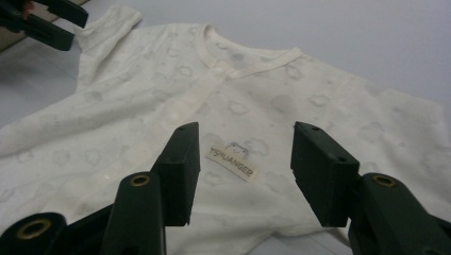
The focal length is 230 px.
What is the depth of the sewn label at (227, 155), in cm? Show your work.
Physical size ≈ 4.1 cm
Edges: (211, 146), (257, 174)
Apparent size = √((257 − 211)² + (174 − 146)²) = 54 px
Depth = focal length × physical size ÷ apparent size = 230 × 4.1 ÷ 54 = 17.5 cm
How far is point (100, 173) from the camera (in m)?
0.18
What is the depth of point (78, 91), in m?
0.25
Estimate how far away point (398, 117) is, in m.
0.17
